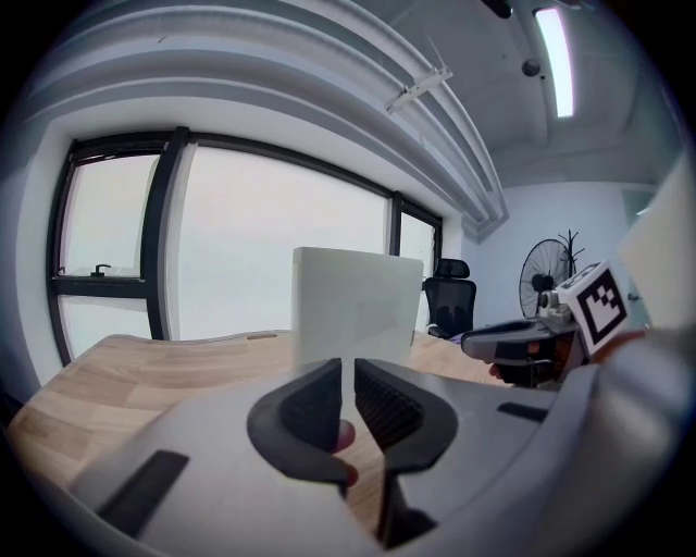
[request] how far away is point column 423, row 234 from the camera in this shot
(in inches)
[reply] Roughly 71.2 in from the viewpoint.
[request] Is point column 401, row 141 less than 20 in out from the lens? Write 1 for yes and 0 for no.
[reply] 0
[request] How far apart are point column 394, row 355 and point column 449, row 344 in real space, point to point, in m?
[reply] Approximately 0.537 m.
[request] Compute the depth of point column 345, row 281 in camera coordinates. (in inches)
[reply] It's 8.0 in away.
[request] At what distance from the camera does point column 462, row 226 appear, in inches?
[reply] 69.8 in from the camera.
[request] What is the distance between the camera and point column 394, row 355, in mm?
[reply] Roughly 283 mm from the viewpoint.
